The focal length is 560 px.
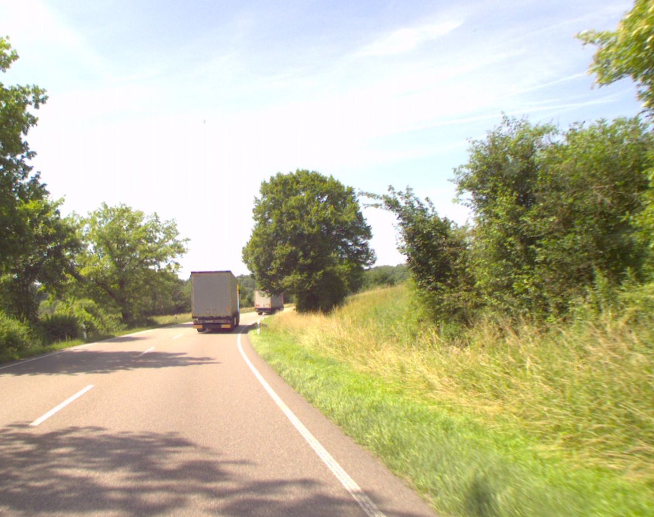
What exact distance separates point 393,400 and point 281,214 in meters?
37.8

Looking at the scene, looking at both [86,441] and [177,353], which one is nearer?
[86,441]

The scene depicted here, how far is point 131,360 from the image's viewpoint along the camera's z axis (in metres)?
16.5

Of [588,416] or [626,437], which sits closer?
[626,437]

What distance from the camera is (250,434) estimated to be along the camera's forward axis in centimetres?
675

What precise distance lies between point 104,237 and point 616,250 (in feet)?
135

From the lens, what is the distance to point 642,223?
9.50m

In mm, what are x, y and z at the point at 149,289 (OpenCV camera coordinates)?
(-18248, 3026, 54800)

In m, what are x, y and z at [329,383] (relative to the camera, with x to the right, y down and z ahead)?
(-0.03, 2.26, 10.45)

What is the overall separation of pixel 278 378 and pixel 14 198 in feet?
38.7

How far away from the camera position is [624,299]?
1026 cm

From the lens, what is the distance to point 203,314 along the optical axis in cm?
3393

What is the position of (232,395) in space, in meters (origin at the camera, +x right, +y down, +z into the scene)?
(-1.70, 2.40, 9.78)

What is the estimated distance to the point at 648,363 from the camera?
715 cm

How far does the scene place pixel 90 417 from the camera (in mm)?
7431

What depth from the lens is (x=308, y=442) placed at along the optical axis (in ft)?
21.1

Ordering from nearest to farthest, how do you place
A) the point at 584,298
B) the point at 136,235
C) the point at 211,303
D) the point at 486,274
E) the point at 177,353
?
the point at 584,298 → the point at 486,274 → the point at 177,353 → the point at 211,303 → the point at 136,235

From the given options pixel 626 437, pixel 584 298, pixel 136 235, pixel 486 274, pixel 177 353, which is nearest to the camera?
pixel 626 437

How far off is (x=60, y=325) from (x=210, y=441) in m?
27.0

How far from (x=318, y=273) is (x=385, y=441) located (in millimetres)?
37634

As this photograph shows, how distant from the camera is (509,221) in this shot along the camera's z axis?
41.5ft

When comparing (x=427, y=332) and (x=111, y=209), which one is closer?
(x=427, y=332)

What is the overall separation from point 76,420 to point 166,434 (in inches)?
63.0
